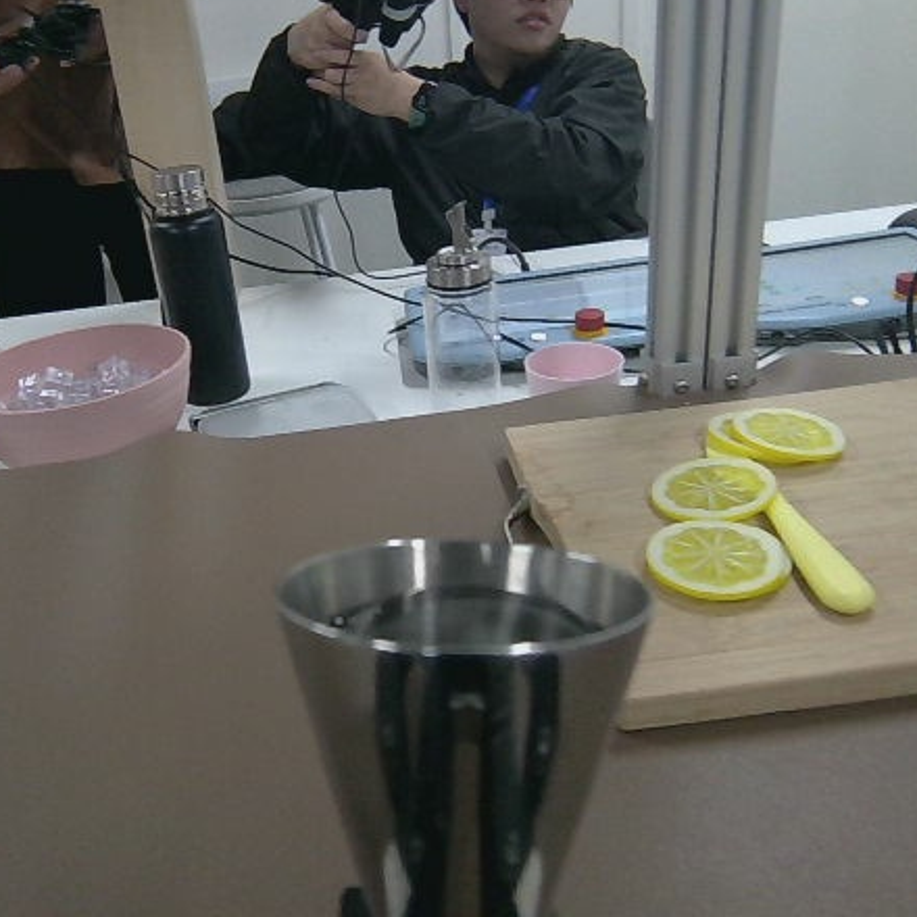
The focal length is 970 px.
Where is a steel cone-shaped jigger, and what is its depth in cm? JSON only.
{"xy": [465, 667], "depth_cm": 16.3}
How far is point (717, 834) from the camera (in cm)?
32.7
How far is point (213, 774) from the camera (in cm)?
37.9
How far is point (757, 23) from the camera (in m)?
0.532
